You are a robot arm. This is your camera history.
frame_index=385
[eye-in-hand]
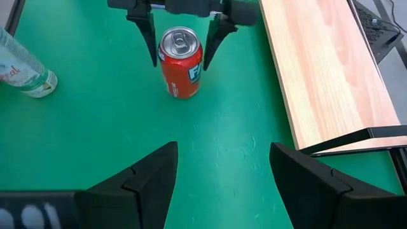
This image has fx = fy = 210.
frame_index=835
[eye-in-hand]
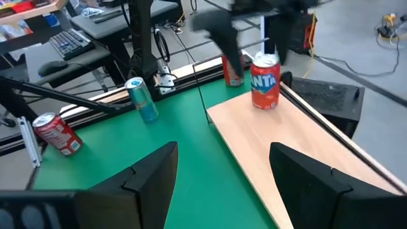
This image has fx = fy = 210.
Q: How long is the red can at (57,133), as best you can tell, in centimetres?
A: About 13.1 cm.
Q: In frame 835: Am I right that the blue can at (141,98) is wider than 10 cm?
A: no
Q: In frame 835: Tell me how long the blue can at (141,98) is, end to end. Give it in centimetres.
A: Around 14.0 cm, longest side.
